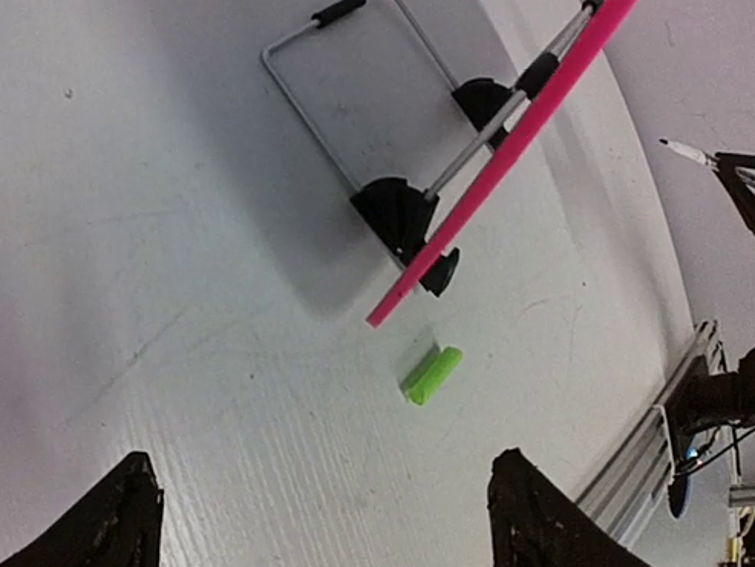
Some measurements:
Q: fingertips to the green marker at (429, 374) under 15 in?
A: yes
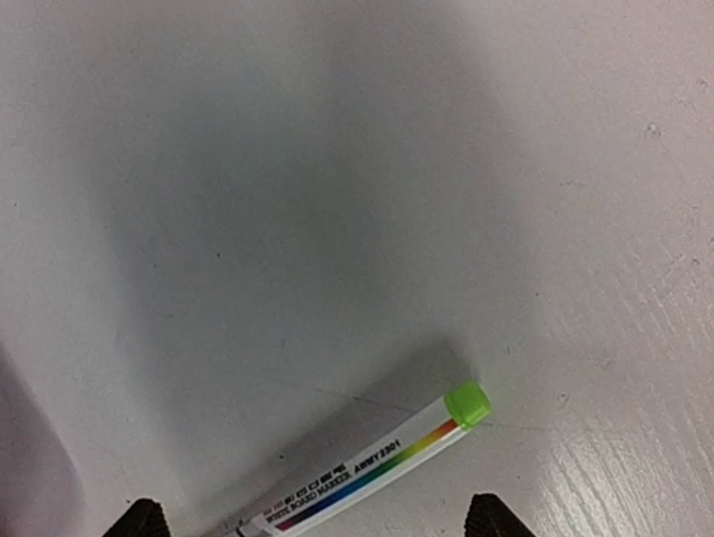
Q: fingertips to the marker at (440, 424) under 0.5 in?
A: no
